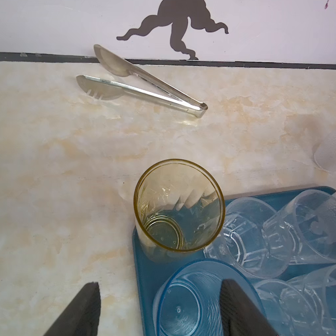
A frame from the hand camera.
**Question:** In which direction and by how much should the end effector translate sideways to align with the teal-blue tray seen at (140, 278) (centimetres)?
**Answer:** Estimate: 2.2 centimetres left.

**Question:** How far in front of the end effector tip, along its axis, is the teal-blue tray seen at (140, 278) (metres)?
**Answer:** It's 0.136 metres.

